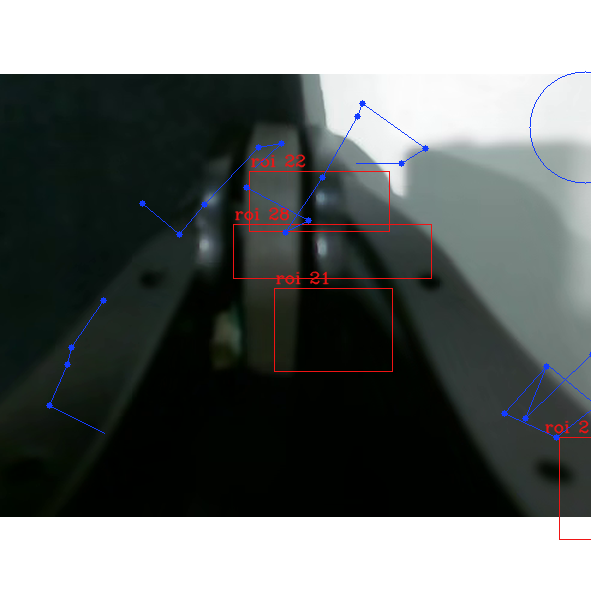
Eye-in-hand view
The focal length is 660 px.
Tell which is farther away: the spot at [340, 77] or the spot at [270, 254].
the spot at [340, 77]
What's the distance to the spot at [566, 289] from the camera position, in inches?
roughly 4.6 inches
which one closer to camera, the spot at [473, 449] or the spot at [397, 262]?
the spot at [473, 449]
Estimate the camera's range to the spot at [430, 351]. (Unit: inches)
roughly 2.9 inches
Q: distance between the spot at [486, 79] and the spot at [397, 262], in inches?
roughly 1.8 inches
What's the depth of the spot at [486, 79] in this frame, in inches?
roughly 4.4 inches
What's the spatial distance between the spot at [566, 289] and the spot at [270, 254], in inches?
roughly 2.2 inches
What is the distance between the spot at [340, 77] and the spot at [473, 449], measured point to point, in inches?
roughly 3.1 inches
